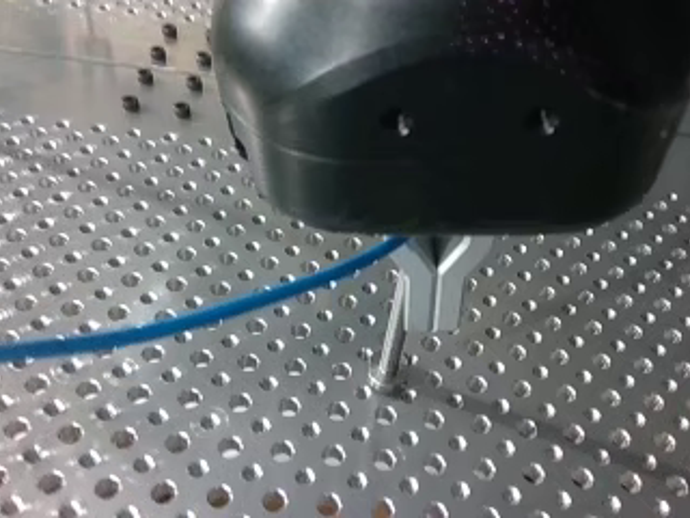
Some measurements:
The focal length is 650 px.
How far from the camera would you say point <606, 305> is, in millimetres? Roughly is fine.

323mm

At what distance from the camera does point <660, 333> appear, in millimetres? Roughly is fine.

313mm

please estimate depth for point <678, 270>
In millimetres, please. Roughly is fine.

345mm

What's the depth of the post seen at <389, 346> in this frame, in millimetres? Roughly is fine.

265mm

